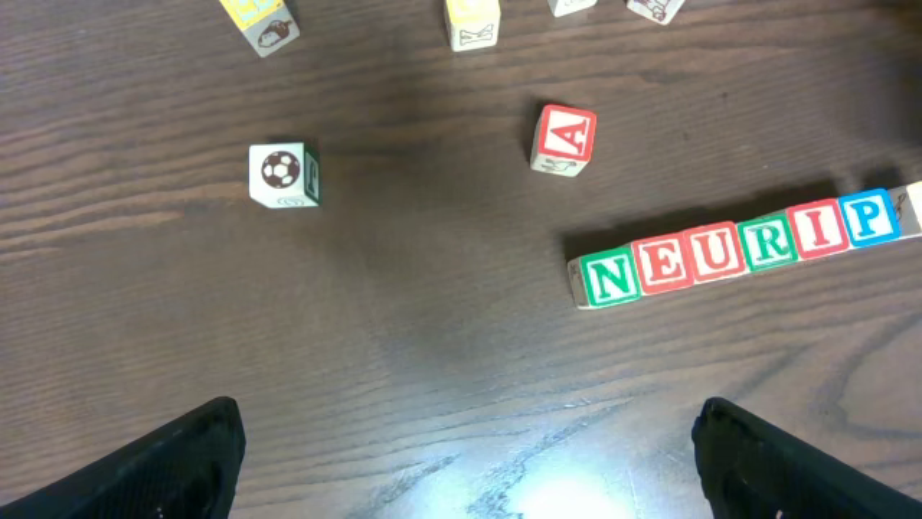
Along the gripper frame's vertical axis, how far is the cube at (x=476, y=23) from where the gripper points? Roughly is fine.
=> The gripper should go 8 centimetres up.
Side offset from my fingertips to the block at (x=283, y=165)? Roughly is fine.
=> It comes to 10 centimetres to the left.
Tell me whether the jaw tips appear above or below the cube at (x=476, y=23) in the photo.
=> In the photo, the jaw tips are below the cube at (x=476, y=23).
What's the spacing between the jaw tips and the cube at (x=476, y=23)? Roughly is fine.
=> Estimated at 24 centimetres.
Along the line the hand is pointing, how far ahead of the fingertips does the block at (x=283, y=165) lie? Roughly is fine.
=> Around 18 centimetres to go.
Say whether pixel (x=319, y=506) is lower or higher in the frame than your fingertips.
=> In the frame, pixel (x=319, y=506) appears lower than the fingertips.
